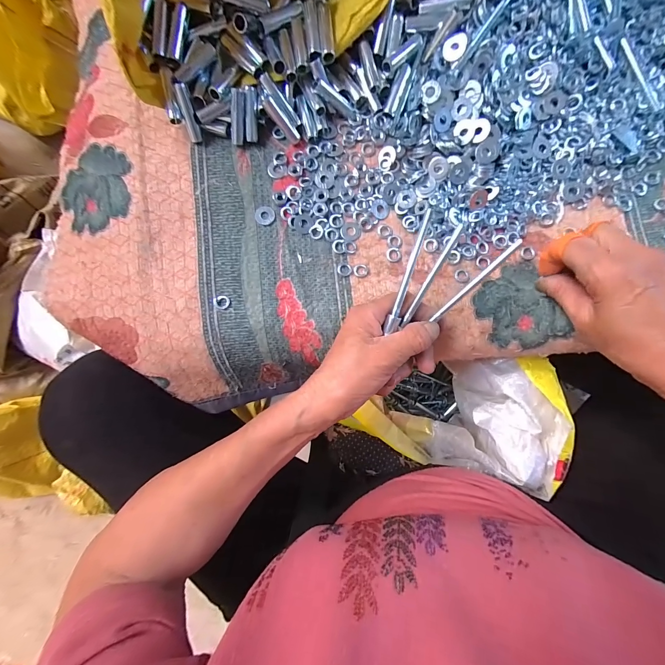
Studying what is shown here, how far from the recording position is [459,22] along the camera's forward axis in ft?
0.87

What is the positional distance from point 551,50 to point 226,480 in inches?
17.73

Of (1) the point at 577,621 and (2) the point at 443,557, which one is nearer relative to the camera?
(1) the point at 577,621

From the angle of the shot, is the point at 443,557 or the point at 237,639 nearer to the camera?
the point at 237,639

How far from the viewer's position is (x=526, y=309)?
28.6cm

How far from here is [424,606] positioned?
189 millimetres

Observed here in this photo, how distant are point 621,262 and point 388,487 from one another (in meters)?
0.28

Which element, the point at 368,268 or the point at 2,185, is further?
the point at 2,185

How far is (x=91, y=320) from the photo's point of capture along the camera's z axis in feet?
0.93

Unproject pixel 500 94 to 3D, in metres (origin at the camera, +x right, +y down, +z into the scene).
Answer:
(0.151, -0.214, 0.275)

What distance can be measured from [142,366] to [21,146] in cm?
105.2

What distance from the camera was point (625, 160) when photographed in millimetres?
290

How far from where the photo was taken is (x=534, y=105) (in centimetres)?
28.1

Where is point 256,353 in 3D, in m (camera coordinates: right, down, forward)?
(-0.072, 0.020, 0.293)

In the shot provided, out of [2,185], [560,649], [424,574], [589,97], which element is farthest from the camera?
[2,185]

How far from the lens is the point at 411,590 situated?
199mm

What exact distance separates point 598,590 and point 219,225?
15.20 inches

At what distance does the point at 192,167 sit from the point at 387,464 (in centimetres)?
42.3

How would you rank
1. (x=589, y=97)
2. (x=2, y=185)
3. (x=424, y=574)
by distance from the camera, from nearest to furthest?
(x=424, y=574) < (x=589, y=97) < (x=2, y=185)

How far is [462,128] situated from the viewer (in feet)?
0.95

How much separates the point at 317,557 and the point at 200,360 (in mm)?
191

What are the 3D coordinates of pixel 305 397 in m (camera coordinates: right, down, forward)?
(-0.021, 0.050, 0.236)

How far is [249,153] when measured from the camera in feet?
0.97
